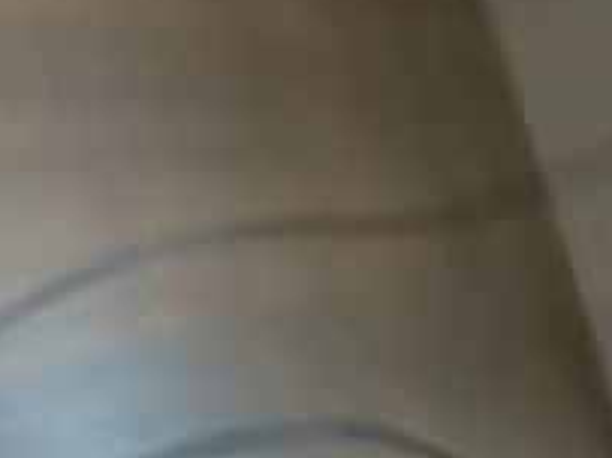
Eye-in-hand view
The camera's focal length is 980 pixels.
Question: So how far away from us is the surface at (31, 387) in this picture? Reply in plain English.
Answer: Seen from the camera, the surface at (31, 387) lies at a depth of 491 millimetres.

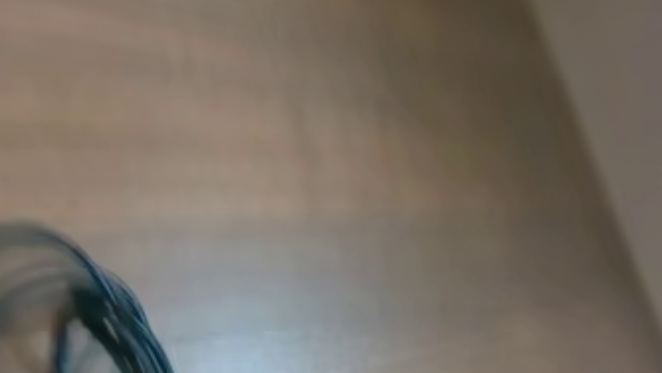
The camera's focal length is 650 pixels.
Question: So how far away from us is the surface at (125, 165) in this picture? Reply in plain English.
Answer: Seen from the camera, the surface at (125, 165) lies at a depth of 388 millimetres.

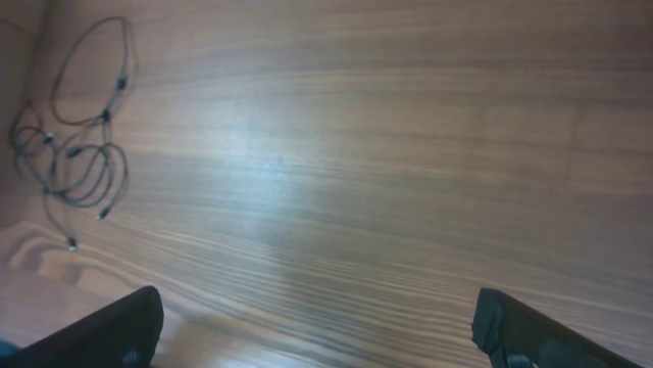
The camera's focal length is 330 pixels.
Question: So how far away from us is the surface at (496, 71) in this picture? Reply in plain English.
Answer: Seen from the camera, the surface at (496, 71) lies at a depth of 427 millimetres.

